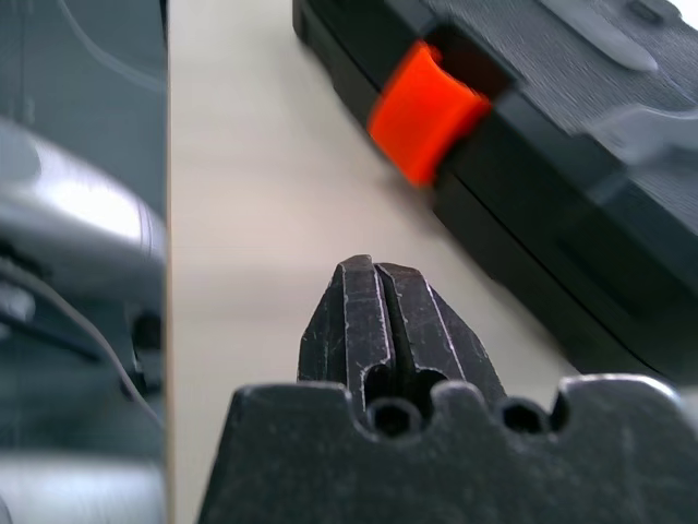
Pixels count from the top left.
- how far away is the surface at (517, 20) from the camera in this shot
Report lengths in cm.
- 15.5 cm
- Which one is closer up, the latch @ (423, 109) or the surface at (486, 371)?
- The surface at (486, 371)
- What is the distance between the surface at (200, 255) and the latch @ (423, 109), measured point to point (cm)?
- 9.2 cm
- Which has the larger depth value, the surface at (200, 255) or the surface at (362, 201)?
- The surface at (362, 201)
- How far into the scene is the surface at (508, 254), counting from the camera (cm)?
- 15.3 cm
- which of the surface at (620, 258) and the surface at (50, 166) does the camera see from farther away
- The surface at (50, 166)
